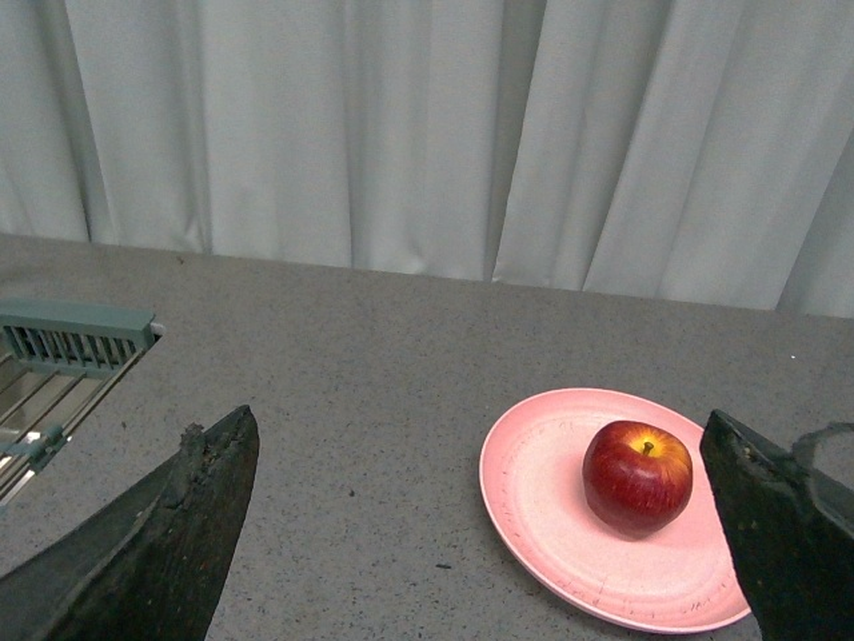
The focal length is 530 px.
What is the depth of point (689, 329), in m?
0.677
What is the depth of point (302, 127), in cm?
65.9
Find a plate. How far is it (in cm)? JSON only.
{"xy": [534, 494], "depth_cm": 43.6}
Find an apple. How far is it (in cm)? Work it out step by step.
Pixel: (635, 476)
Edge pixels: (611, 528), (661, 429)
Size in the image = √((661 − 611)² + (528 − 429)²) = 111 px
Real size ≈ 8.3 cm
Distance = focal length × real size / size in the image = 530 × 8.3 / 111 = 39.6 cm
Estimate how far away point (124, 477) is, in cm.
43.6
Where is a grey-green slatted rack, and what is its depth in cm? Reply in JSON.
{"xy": [67, 347], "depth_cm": 64.0}
